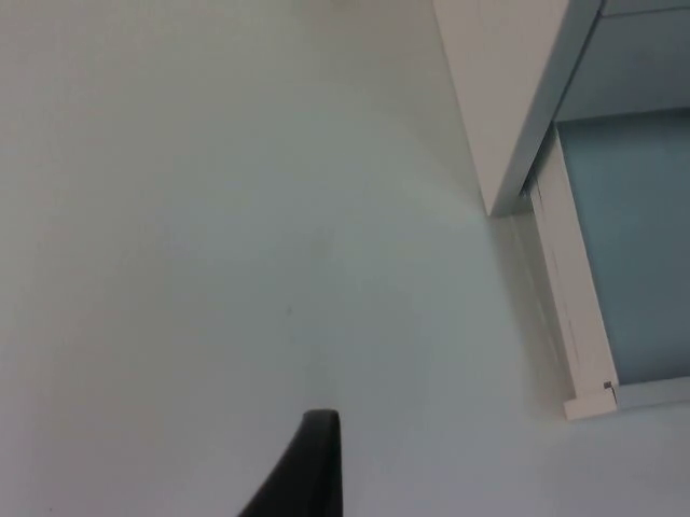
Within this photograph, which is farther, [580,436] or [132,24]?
[132,24]

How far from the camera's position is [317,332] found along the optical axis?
42.1 centimetres

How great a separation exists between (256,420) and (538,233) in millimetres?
224

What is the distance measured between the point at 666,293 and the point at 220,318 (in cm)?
28.9

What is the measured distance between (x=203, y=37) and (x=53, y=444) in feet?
1.071

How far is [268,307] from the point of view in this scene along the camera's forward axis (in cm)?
42.9

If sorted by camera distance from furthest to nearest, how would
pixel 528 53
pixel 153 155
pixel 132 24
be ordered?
pixel 132 24
pixel 153 155
pixel 528 53

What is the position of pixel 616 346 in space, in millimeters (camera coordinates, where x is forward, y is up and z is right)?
(413, -47, 165)

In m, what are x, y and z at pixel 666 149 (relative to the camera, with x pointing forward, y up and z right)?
(0.399, 0.073, 0.190)

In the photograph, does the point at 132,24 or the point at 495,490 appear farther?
the point at 132,24

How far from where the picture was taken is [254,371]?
411 mm

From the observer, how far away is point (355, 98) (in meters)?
0.505

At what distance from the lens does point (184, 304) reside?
1.412 ft

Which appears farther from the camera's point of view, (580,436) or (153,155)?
(153,155)

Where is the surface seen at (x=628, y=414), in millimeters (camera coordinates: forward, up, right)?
(398, -86, 166)

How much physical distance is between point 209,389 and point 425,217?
0.605 ft

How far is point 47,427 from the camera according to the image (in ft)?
1.299

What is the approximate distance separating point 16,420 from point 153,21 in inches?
12.87

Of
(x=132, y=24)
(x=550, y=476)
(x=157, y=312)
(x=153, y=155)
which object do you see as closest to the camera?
(x=550, y=476)

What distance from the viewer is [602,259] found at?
43.9cm

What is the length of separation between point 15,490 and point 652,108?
1.359ft

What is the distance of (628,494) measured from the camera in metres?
0.378

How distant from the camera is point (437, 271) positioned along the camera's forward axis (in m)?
0.440
